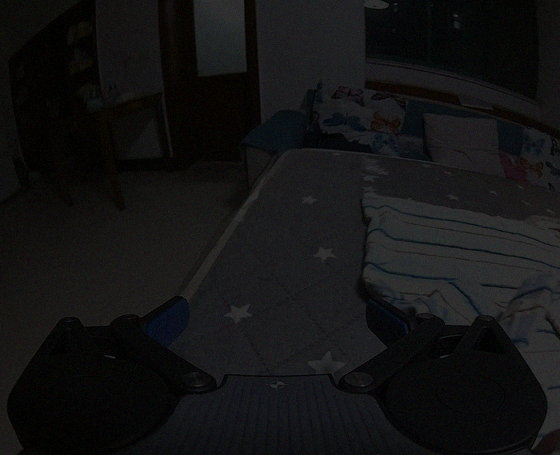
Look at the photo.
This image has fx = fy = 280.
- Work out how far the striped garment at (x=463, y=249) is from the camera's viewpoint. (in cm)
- 28 cm
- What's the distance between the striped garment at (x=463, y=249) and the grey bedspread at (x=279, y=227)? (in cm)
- 23 cm
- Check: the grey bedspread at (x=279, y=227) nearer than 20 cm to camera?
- nope
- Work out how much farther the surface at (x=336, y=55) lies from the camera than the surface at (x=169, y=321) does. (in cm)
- 157 cm
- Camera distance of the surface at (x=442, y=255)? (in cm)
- 28 cm
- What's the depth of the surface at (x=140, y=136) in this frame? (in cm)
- 234 cm
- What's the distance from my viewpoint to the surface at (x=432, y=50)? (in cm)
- 196 cm
